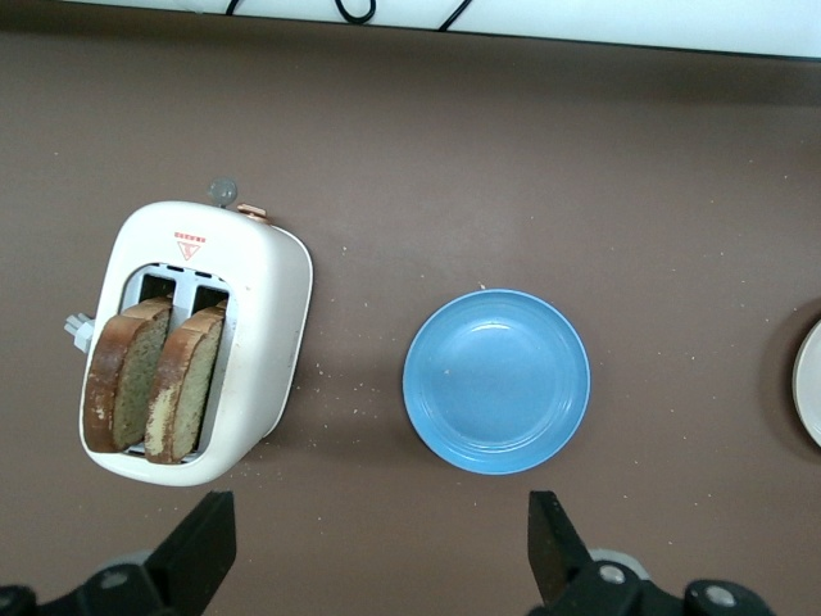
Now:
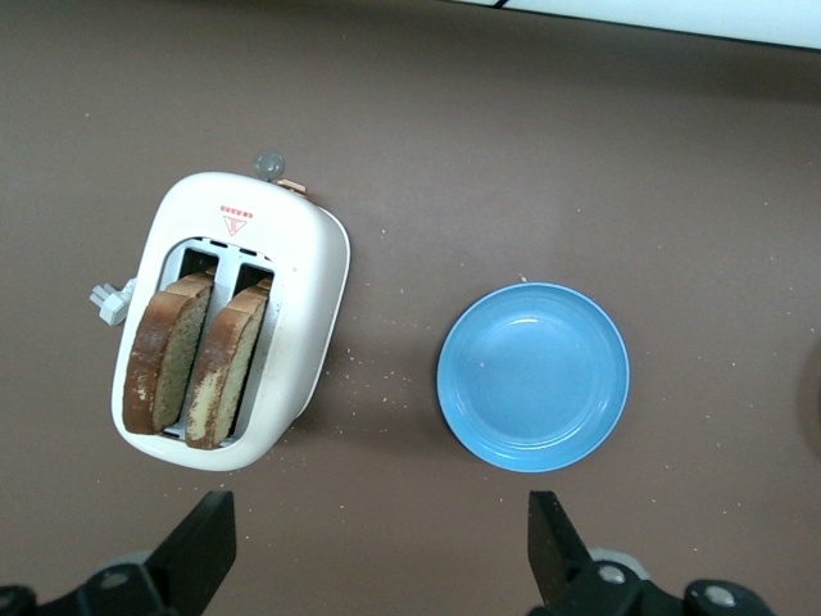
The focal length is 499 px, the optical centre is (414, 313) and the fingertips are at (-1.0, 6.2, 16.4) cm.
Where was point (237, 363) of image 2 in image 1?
[193, 380]
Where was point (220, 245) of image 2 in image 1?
[176, 270]
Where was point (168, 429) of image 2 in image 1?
[132, 447]
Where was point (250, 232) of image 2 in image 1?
[204, 256]
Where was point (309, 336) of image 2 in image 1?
[266, 351]
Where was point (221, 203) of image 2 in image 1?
[175, 230]
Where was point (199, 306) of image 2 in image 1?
[157, 328]
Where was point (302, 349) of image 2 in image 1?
[259, 364]
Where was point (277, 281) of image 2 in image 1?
[232, 301]
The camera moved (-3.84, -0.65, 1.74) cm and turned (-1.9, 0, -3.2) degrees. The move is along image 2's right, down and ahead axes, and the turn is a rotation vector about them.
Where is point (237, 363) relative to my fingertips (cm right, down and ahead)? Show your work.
In image 1: (193, 380)
Lens distortion: small
With the camera's turn undone = (193, 380) rotated by (1.9, 0, 3.2) degrees = (191, 351)
Parallax in x = 191 − 237 = -46 px
Pixels from centre = 191 − 414 = -223 px
Depth = (focal length × move right − pixels from centre × move ahead) / parallax = (499 × (-3.84) − (-223) × 1.74) / (-46) = (-1916.16 − (-388.02)) / (-46) = -1528.14 / (-46) = 33.2 cm
Right of the camera = (x − centre x) × depth / focal length = (237 − 414) × 33.2 / 499 = -11.8 cm
Down from the camera = (y − centre y) × depth / focal length = (363 − 313) × 33.2 / 499 = 3.3 cm
From the fingertips = (right, down, depth) − fingertips = (-11.8, 3.3, 33.2) − (-1.0, 6.2, 16.4) = (-10.8, -2.9, 16.8) cm
Between the fingers? no
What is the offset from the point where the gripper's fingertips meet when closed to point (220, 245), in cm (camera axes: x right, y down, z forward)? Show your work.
In image 1: (176, 270)
Lens distortion: small
With the camera's turn undone = (176, 270) rotated by (1.9, 0, 3.2) degrees = (178, 240)
Parallax in x = 178 − 220 = -42 px
Pixels from centre = 178 − 414 = -236 px
Depth = (focal length × move right − pixels from centre × move ahead) / parallax = (499 × (-3.84) − (-236) × 1.74) / (-42) = (-1916.16 − (-410.64)) / (-42) = -1505.52 / (-42) = 35.8 cm
Right of the camera ≈ -14.1 cm
Down from the camera ≈ -4.9 cm
From the fingertips = (right, down, depth) − fingertips = (-14.1, -4.9, 35.8) − (-1.0, 6.2, 16.4) = (-13.1, -11.1, 19.4) cm
Between the fingers? no
